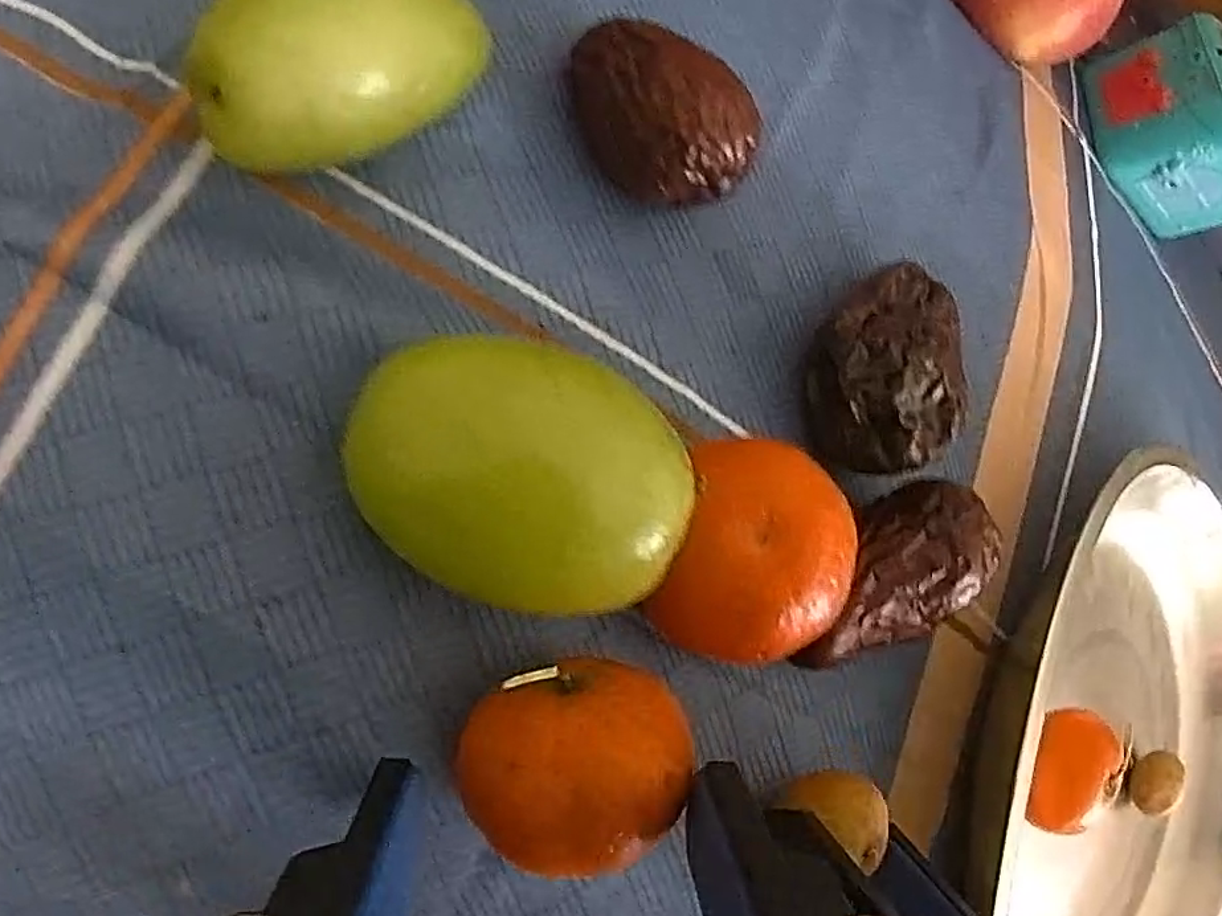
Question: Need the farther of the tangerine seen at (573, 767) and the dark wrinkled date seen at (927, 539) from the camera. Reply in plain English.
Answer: Looks like the dark wrinkled date.

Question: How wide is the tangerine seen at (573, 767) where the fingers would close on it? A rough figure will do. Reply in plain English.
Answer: 0.04 metres, roughly.

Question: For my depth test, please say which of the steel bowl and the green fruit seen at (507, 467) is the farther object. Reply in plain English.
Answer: the steel bowl

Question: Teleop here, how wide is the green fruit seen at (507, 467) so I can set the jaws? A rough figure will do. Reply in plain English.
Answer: Around 0.05 metres, I'd say.

